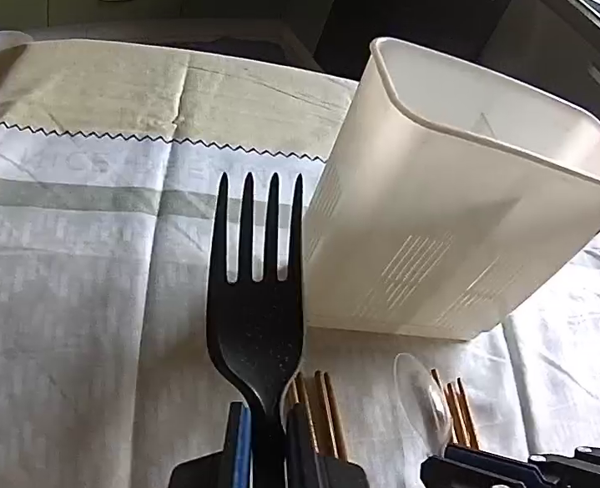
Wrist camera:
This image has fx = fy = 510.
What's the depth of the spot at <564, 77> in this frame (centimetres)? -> 92.5 centimetres
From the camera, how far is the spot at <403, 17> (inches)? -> 51.4 inches
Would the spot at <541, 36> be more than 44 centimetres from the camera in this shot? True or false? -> true
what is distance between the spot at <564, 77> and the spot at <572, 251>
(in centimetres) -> 86.5 centimetres
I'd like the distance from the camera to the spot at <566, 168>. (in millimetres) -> 194 millimetres
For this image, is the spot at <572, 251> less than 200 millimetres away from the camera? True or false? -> false
